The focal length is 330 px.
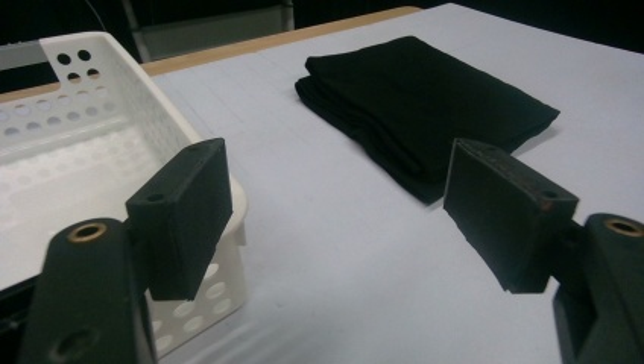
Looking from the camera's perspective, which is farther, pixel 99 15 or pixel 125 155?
pixel 99 15

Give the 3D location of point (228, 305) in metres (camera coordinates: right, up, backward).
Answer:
(-0.046, -0.060, -0.160)

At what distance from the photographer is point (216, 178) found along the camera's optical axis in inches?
3.80

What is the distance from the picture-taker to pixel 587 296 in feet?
0.213

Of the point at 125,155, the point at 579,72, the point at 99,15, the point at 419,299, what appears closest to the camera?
the point at 419,299

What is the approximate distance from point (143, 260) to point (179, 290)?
11 mm

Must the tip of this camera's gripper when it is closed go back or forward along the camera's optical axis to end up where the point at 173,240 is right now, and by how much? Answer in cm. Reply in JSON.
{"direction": "back", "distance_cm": 3.4}

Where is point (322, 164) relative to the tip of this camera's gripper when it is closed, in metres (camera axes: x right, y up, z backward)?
(-0.004, 0.009, -0.148)

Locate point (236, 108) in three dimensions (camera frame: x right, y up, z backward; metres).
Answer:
(-0.084, 0.072, -0.320)

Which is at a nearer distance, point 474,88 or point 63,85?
point 63,85

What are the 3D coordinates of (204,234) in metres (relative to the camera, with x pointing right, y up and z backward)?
(-0.031, -0.014, -0.088)

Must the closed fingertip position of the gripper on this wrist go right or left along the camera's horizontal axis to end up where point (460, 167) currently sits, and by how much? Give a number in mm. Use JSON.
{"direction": "right", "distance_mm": 37}

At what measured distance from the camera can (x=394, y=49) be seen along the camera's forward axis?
35.2cm

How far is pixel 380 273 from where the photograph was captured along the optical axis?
0.186 meters

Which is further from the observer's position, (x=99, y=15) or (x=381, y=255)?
(x=99, y=15)

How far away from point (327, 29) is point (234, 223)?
1.646 feet

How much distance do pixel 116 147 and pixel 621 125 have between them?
1.468ft

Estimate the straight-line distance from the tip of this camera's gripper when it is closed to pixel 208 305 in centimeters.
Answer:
9.2

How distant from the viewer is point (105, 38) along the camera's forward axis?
255 millimetres

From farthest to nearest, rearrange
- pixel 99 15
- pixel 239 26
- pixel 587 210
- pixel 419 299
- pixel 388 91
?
pixel 239 26 → pixel 99 15 → pixel 388 91 → pixel 587 210 → pixel 419 299

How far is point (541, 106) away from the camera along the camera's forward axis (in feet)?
0.950

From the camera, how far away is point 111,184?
0.236 metres

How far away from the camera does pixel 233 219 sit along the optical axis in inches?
4.50

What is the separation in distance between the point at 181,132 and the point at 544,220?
151 millimetres

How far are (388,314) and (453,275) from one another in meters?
0.046

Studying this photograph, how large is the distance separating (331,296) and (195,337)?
0.070 meters

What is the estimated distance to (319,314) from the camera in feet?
0.552
